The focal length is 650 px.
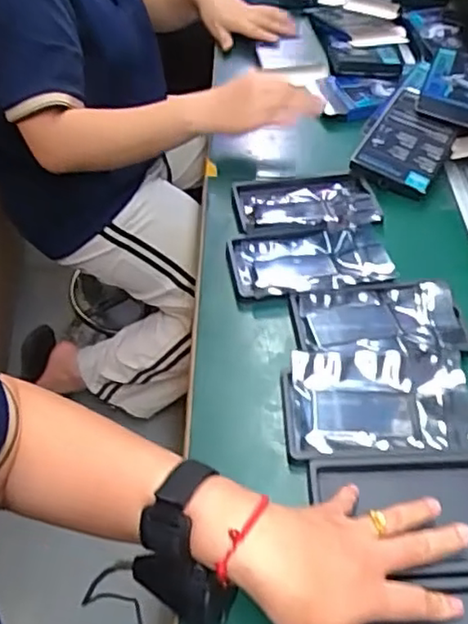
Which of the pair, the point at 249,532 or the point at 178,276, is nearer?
the point at 249,532

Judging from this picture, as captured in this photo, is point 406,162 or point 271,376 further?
point 406,162

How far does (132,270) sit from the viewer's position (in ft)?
3.672

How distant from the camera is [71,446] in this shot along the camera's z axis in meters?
0.433

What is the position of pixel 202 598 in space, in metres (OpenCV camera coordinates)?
(-0.020, 0.181, 0.414)

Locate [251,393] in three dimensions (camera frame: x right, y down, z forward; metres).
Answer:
(0.016, 0.072, 0.572)

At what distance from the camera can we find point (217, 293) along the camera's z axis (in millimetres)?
656

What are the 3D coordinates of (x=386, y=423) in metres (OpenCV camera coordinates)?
(0.127, 0.093, 0.541)

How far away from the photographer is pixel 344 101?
88.3 cm

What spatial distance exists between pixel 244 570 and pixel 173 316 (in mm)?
838

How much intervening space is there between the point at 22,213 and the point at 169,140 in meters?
0.375

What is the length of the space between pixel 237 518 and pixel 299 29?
0.848m

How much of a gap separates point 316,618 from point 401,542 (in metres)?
0.085

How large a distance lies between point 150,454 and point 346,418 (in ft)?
0.616

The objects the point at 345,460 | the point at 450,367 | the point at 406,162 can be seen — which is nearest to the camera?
the point at 345,460

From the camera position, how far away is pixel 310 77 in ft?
3.026

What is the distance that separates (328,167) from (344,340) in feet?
1.125

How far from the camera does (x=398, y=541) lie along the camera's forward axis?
436 mm

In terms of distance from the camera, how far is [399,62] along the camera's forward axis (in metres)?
0.897

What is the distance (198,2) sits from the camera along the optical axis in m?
1.019

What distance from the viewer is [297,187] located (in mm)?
755

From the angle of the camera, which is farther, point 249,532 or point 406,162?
point 406,162

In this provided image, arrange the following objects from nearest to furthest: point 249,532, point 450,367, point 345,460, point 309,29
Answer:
1. point 249,532
2. point 345,460
3. point 450,367
4. point 309,29
